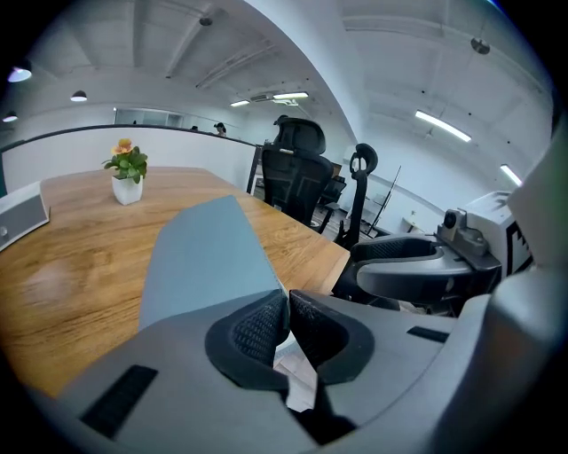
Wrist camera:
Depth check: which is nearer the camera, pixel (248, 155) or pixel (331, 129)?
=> pixel (248, 155)
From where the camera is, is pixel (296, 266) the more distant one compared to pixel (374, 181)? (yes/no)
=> no
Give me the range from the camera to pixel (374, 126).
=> 2.86 metres
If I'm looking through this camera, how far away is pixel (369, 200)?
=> 3.35 metres
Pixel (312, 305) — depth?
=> 0.08 metres
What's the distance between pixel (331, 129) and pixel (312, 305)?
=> 4.96 metres
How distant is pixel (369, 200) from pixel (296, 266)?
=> 3.99 metres
